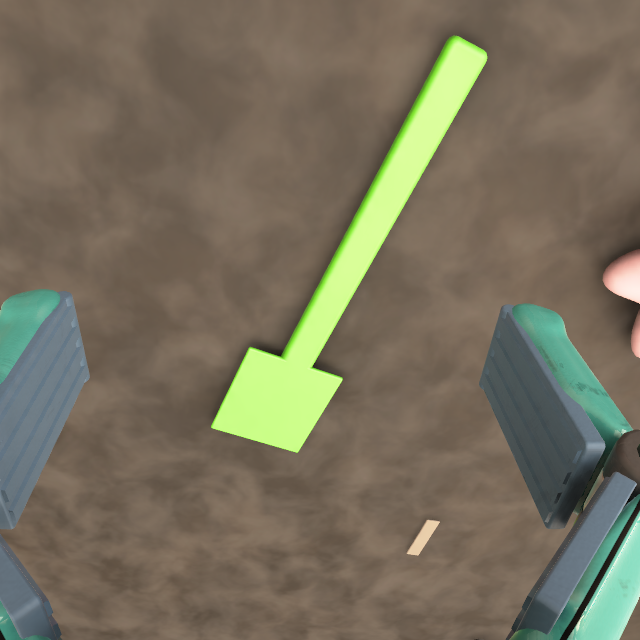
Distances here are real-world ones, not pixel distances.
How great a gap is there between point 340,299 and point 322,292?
12mm

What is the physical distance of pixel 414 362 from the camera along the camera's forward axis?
0.39 meters

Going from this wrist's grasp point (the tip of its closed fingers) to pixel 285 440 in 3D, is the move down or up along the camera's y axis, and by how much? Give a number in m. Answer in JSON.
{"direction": "down", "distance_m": 0.084}

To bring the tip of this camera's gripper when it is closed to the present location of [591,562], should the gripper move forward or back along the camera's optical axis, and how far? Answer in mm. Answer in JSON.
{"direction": "back", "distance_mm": 58}

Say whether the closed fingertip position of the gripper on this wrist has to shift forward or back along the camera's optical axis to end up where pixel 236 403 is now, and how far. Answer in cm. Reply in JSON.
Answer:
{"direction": "forward", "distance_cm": 25.8}

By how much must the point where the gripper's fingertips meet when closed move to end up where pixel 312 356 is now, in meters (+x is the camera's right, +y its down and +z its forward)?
(0.002, 0.020, 0.237)

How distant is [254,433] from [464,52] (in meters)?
0.28

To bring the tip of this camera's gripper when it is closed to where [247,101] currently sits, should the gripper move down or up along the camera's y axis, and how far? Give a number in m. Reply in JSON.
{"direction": "up", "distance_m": 0.116}

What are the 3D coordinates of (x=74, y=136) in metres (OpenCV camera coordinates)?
(-0.128, -0.096, 0.298)

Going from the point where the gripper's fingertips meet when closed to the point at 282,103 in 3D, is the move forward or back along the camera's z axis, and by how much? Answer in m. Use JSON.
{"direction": "forward", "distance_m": 0.157}

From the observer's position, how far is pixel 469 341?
38.4 centimetres

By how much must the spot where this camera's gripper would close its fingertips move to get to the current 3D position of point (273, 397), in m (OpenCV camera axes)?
(-0.025, 0.049, 0.256)

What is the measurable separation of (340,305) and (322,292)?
1.5 centimetres

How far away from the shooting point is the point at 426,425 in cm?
42.7

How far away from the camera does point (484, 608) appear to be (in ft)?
1.89

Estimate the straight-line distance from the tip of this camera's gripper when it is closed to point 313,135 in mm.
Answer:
196

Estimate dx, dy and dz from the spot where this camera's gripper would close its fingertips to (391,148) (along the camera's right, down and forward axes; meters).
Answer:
(0.045, -0.095, 0.166)

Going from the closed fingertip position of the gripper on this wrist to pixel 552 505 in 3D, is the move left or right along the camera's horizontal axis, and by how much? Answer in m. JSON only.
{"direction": "right", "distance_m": 0.051}

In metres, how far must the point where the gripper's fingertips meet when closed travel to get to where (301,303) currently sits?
0.23

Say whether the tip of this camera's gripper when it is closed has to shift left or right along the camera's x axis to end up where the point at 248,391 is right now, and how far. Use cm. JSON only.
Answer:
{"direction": "left", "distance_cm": 4.2}
